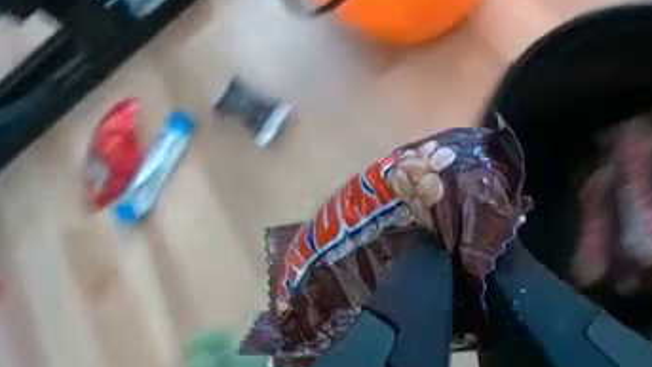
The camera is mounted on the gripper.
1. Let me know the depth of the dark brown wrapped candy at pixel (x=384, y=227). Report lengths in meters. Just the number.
0.110
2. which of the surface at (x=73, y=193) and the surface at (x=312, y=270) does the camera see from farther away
surface at (x=73, y=193)
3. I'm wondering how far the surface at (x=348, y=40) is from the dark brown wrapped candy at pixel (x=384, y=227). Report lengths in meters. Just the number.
0.378
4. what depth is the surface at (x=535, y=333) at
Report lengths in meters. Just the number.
0.067
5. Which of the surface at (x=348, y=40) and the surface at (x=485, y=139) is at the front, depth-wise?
surface at (x=485, y=139)
